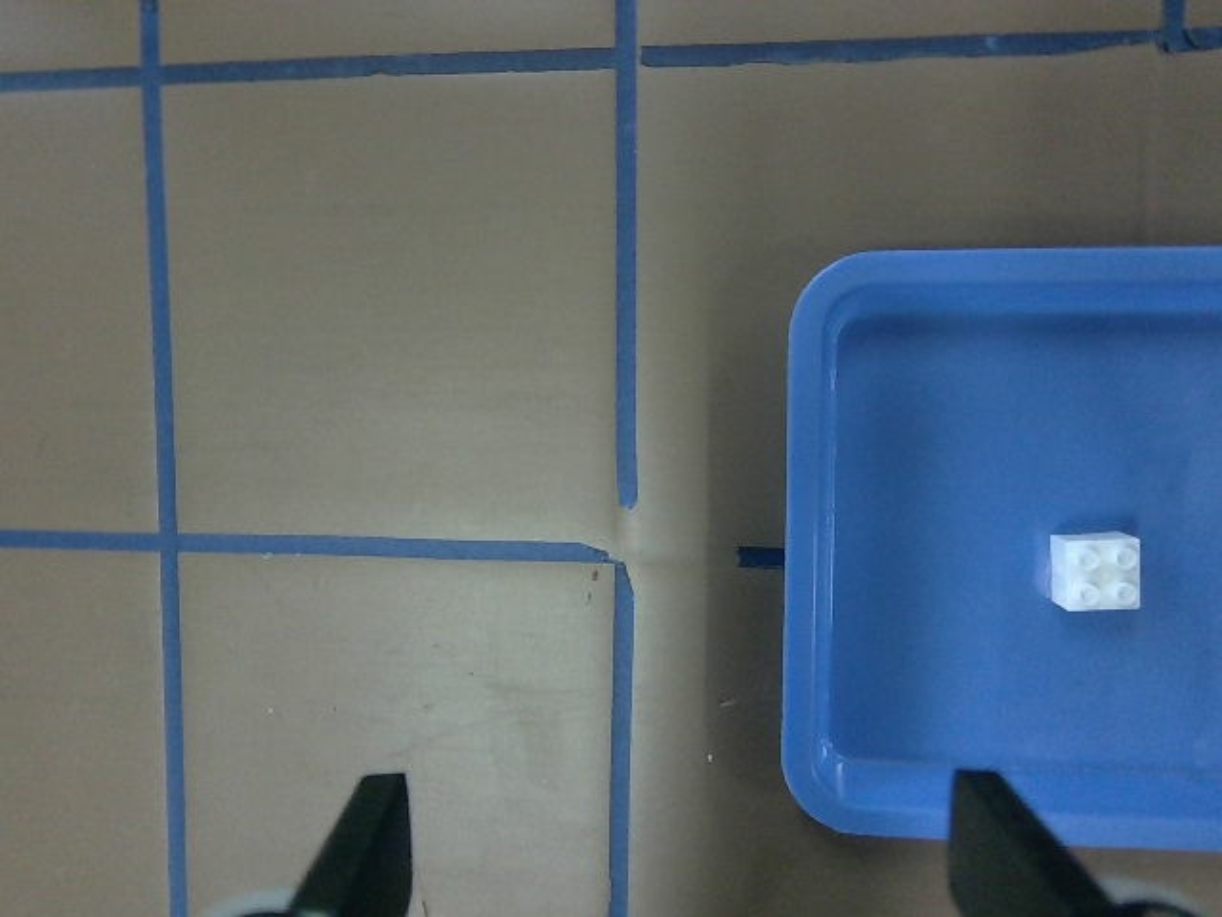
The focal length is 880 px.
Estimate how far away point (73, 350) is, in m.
0.464
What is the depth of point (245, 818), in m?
0.475
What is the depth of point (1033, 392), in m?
0.413
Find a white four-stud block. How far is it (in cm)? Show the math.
Position in the image: (1096, 568)
Edge pixels: (1095, 533), (1095, 610)
Size in pixels = 610 - 533 = 77 px
Actual size ≈ 3.4 cm
Depth = focal length * actual size / size in pixels = 880 * 3.4 / 77 = 38.9 cm
